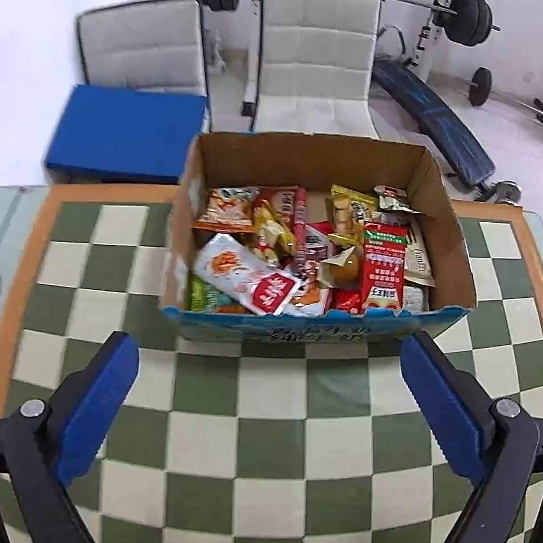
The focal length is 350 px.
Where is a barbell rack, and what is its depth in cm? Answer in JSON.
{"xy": [460, 12], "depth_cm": 146.5}
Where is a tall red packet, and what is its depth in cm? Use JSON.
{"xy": [384, 272], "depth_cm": 41.1}
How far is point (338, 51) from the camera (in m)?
1.097
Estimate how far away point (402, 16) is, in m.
1.844
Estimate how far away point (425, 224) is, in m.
0.467
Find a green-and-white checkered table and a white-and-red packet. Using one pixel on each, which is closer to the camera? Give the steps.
Green-and-white checkered table: pixel (265, 418), depth ≈ 36.5 cm
White-and-red packet: pixel (248, 275), depth ≈ 41.4 cm
Comparison: 36.5 < 41.4
Closer: green-and-white checkered table
